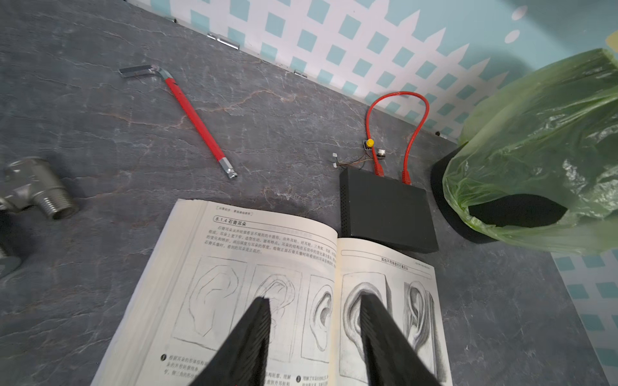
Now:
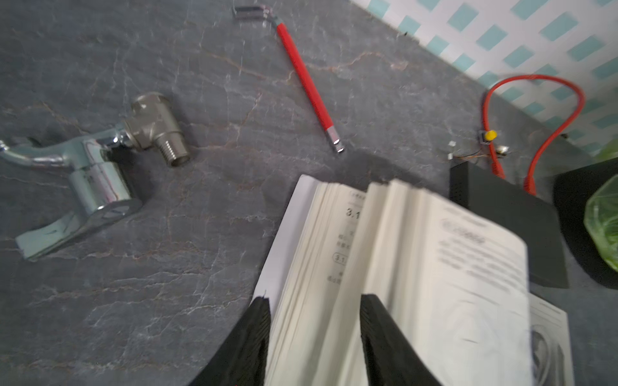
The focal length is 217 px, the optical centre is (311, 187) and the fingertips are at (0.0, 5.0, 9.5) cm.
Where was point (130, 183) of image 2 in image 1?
[6, 244]
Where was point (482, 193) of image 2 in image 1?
[360, 191]
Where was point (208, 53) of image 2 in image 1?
[94, 112]
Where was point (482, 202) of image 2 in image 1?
[361, 198]
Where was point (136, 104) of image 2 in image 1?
[9, 169]
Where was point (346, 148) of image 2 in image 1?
[241, 173]
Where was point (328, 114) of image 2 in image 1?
[220, 148]
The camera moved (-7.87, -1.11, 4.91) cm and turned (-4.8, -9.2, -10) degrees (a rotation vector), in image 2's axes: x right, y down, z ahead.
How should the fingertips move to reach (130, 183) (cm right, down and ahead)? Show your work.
Same point in image 1: (6, 244)
Lens distortion: small
Without the rotation = (6, 244) rotated by (4.8, 9.2, 10) degrees = (90, 176)
Shift in x = 90 - 130 = -40 px
Pixels from centre = 90 - 311 = -221 px
Depth = (focal length * move right - pixels from centre * move ahead) / shift = (217 * (-7.87) - (-221) * 4.91) / (-40) = (-1707.79 - (-1085.11)) / (-40) = -622.68 / (-40) = 15.6 cm
Right of the camera = (x - centre x) * depth / focal length = (130 - 311) * 15.6 / 217 = -13.0 cm
Down from the camera = (y - centre y) * depth / focal length = (183 - 187) * 15.6 / 217 = -0.3 cm
From the fingertips = (right, down, depth) - fingertips = (-13.0, -0.3, 15.6) - (0.0, 5.0, 9.5) = (-13.0, -5.3, 6.1) cm
Between the fingers? no
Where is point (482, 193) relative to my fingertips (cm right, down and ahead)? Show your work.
Same point in image 1: (360, 191)
Lens distortion: small
Without the rotation = (360, 191) rotated by (4.8, 9.2, 10) degrees = (398, 185)
Shift in x = 398 - 482 = -84 px
Pixels from centre = 398 - 311 = 87 px
Depth = (focal length * move right - pixels from centre * move ahead) / shift = (217 * (-7.87) - 87 * 4.91) / (-84) = (-1707.79 - 427.17) / (-84) = -2134.96 / (-84) = 25.4 cm
Right of the camera = (x - centre x) * depth / focal length = (482 - 311) * 25.4 / 217 = 20.0 cm
Down from the camera = (y - centre y) * depth / focal length = (193 - 187) * 25.4 / 217 = 0.7 cm
From the fingertips = (right, down, depth) - fingertips = (20.0, 0.7, 25.4) - (0.0, 5.0, 9.5) = (20.0, -4.3, 15.9) cm
Between the fingers? no
